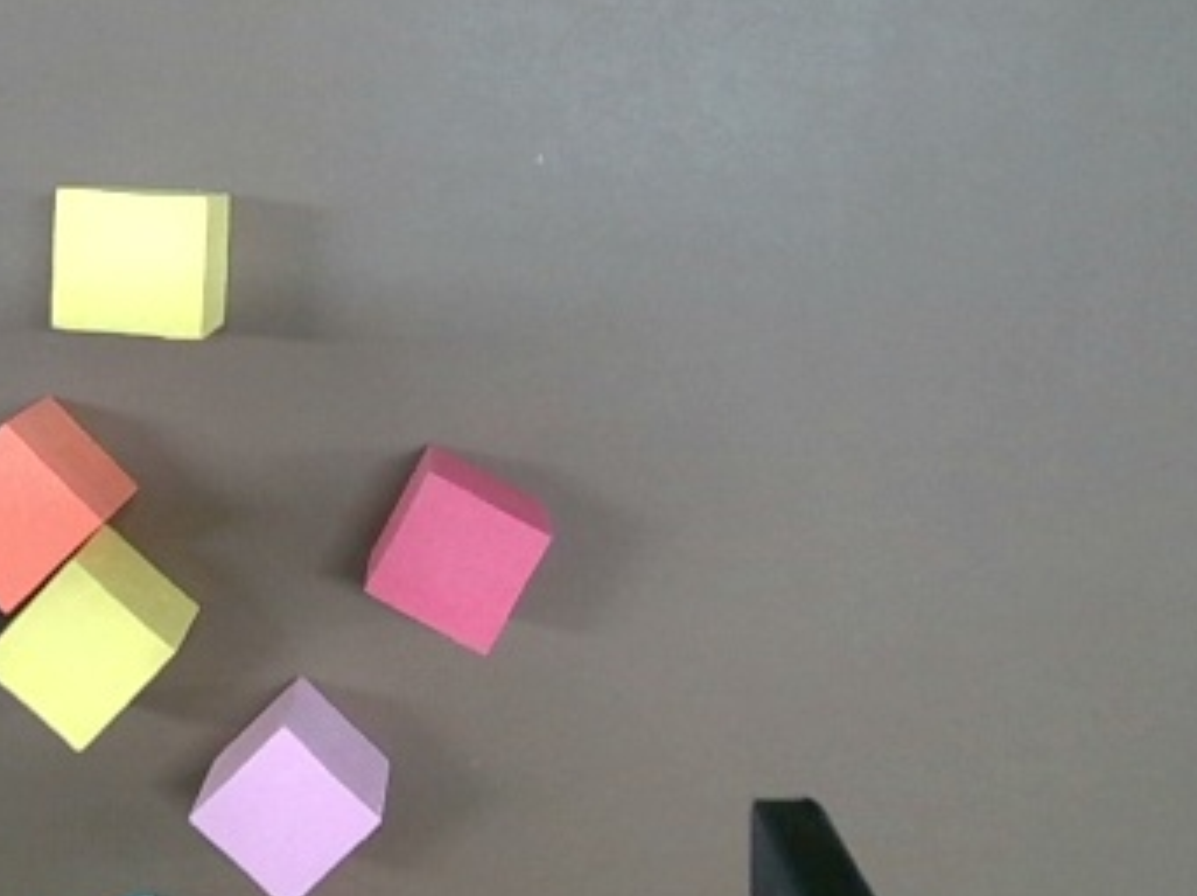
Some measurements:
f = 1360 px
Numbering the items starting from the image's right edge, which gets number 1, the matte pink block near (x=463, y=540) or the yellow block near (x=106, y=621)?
the matte pink block

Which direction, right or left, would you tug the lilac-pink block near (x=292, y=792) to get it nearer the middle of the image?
right

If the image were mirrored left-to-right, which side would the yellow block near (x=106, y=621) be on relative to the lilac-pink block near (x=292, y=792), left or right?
right

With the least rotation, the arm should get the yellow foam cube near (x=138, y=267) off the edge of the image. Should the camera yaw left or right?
right

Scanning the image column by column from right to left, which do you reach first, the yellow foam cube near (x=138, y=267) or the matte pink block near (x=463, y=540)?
the matte pink block

